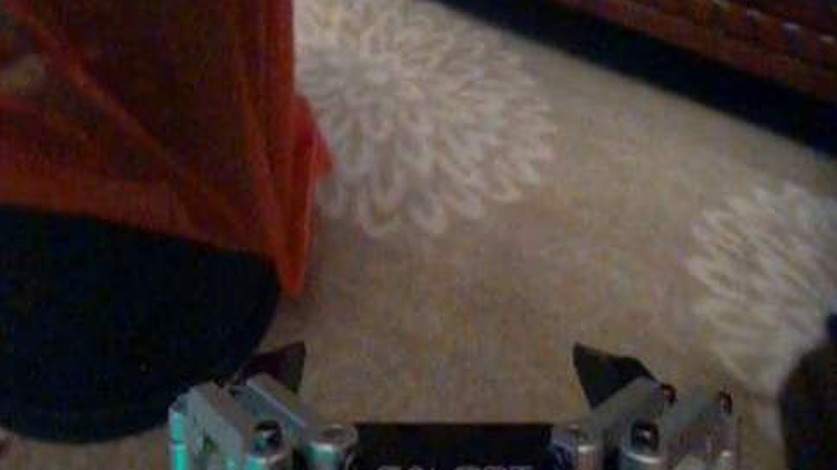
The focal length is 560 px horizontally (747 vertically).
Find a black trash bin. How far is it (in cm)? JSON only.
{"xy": [80, 320], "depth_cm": 31.5}
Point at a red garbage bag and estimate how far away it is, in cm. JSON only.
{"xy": [73, 21], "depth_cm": 24.3}
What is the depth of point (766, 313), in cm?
51.6
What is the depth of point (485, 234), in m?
0.54
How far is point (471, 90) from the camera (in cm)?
71.5
